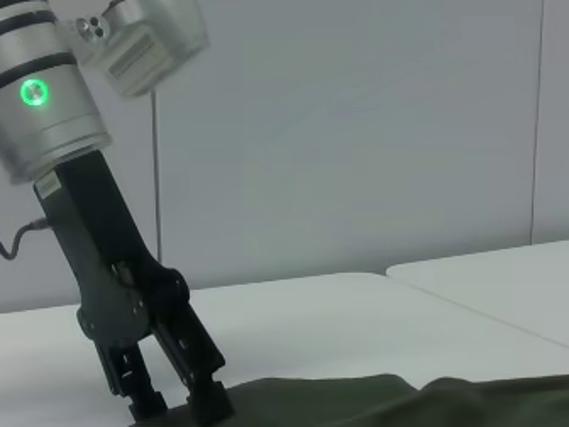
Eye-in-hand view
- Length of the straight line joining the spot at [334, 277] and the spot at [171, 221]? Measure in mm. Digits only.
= 157
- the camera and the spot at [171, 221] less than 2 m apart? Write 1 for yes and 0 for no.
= 1
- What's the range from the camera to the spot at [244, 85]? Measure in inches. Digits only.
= 34.8
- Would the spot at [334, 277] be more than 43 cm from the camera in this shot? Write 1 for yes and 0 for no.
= 1
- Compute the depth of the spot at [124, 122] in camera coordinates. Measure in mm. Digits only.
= 845
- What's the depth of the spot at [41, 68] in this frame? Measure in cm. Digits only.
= 52.6
